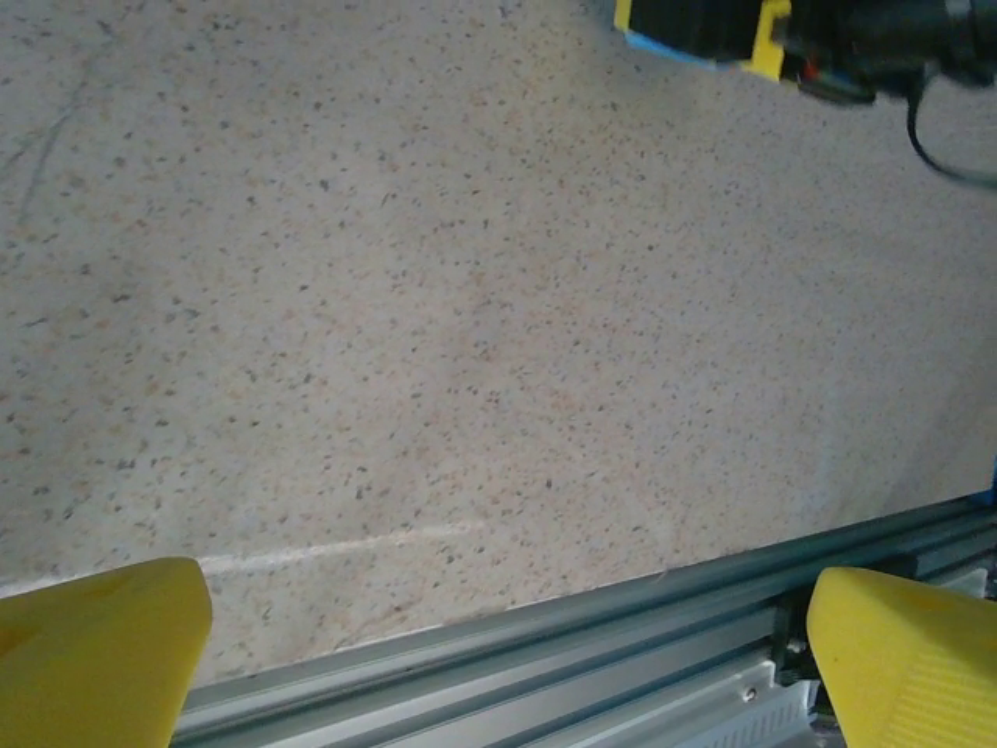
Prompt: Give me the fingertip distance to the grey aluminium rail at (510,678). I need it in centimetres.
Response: 25.1 cm

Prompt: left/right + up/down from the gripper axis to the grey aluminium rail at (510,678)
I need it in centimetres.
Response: right: 0.2 cm and down: 20.9 cm

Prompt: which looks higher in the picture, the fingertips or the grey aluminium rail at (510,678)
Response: the fingertips

